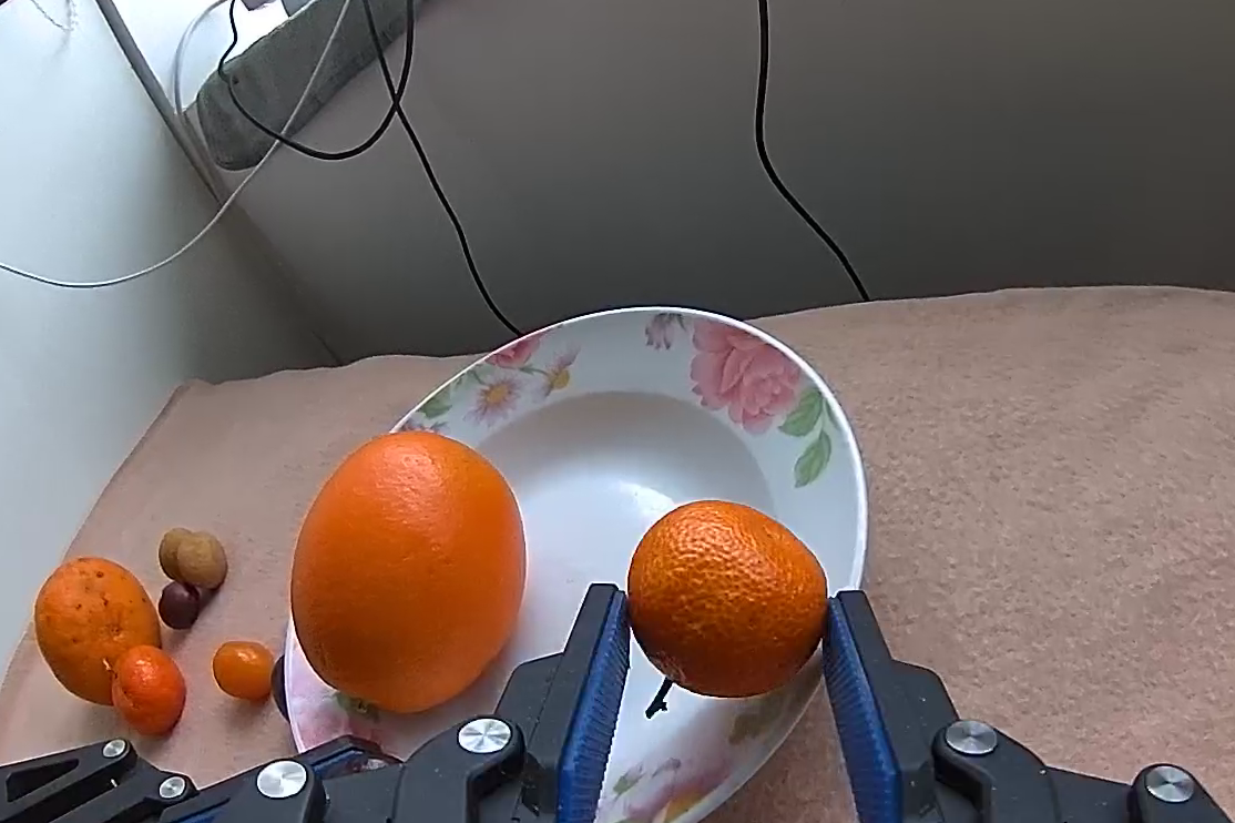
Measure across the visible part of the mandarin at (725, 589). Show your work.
Real span ≈ 3.5 cm
Edge pixels: (711, 500), (744, 697)
Apparent span = √((744 - 711)² + (697 - 500)²) = 200 px
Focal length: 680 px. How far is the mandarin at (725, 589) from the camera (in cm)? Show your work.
Depth = focal length · real span / apparent span = 680 · 3.5 / 200 = 11.9 cm
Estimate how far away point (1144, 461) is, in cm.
16.2
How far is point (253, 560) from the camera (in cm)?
25.7
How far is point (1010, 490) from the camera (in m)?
0.17
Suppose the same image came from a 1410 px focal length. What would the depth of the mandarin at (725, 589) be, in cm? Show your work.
Depth = focal length · real span / apparent span = 1410 · 3.5 / 200 = 24.7 cm
